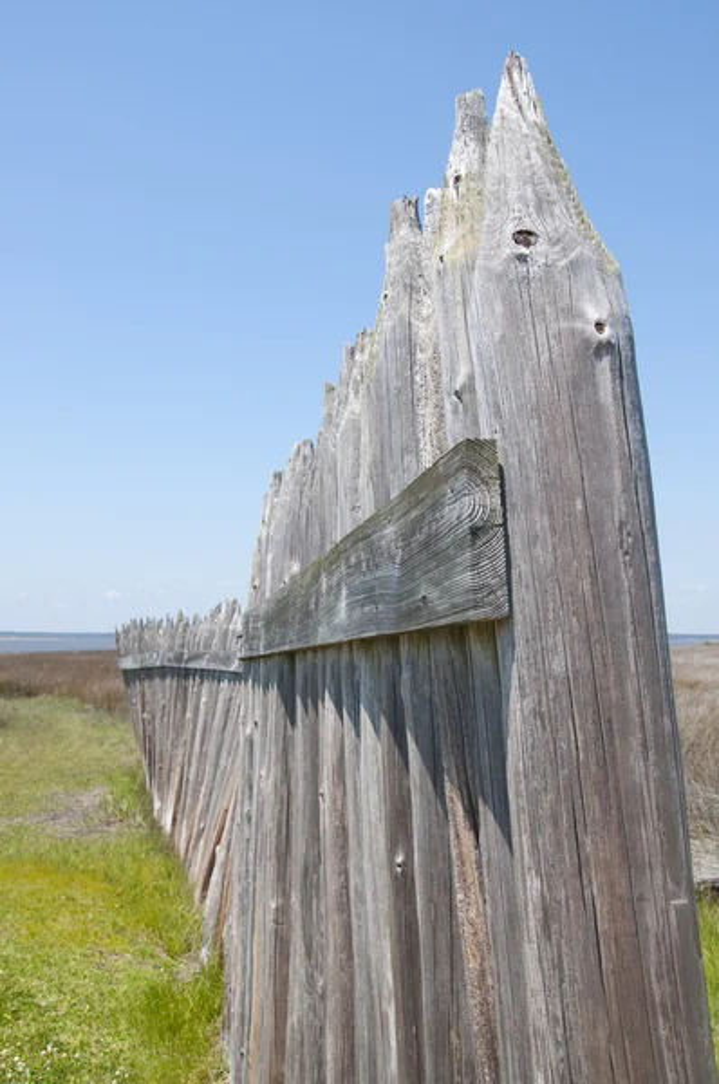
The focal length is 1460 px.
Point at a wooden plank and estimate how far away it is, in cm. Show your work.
Pixel: (401, 564)
Opposite edges: (244, 658), (501, 504)
Size in the image = √((501 − 244)² + (658 − 504)²) = 300 px
True size ≈ 49.1 cm
Depth = focal length × true size ÷ size in the image = 1460 × 49.1 ÷ 300 = 239.0 cm
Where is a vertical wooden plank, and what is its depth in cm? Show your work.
Pixel: (429, 859)
Opposite edges: (418, 635), (443, 1079)
Size in the image = √((443 − 418)² + (1079 − 635)²) = 445 px
True size ≈ 73.3 cm
Depth = focal length × true size ÷ size in the image = 1460 × 73.3 ÷ 445 = 240.5 cm
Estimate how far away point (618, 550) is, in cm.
196.4
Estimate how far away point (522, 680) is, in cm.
197.5
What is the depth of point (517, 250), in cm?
209.4
